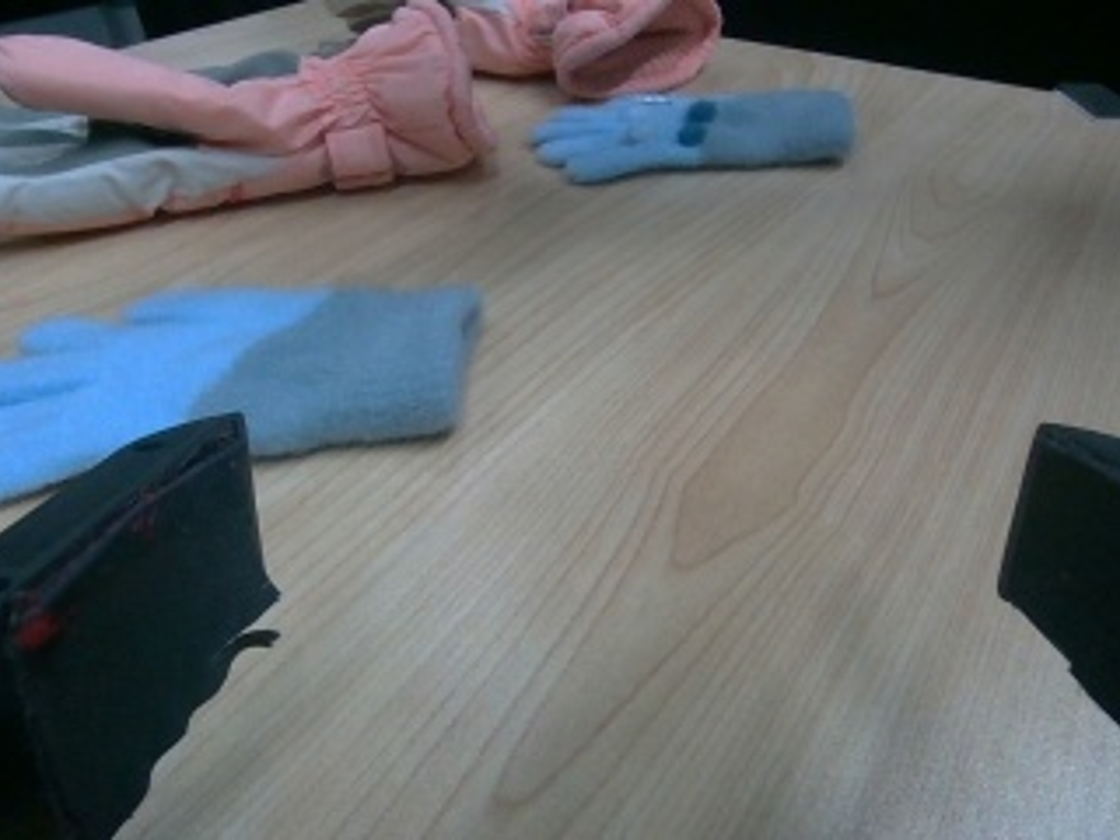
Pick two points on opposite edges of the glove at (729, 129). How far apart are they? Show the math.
Actual span ≈ 13.0 cm
Edge pixels: (537, 145), (851, 119)
Span in pixels = √((851 - 537)² + (145 - 119)²) = 315 px
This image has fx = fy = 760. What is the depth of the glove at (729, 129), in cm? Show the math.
Distance from the camera = focal length · actual span / span in pixels = 760 · 13.0 / 315 = 31.4 cm
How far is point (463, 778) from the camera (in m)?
0.125
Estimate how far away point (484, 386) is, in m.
0.204
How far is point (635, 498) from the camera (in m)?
0.172
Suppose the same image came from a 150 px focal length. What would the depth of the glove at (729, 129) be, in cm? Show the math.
Distance from the camera = focal length · actual span / span in pixels = 150 · 13.0 / 315 = 6.2 cm
